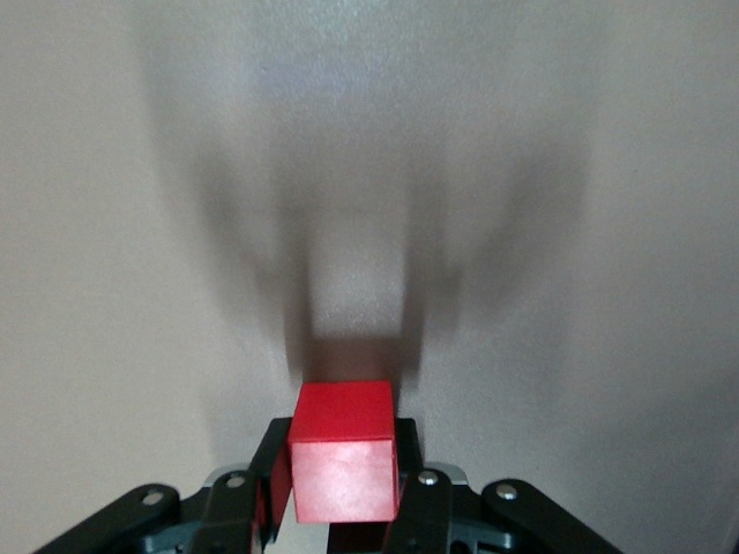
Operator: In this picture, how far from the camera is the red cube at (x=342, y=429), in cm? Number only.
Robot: 14.3
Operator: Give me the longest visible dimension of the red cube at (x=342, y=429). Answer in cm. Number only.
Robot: 4.7
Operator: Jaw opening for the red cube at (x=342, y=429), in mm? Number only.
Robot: 33
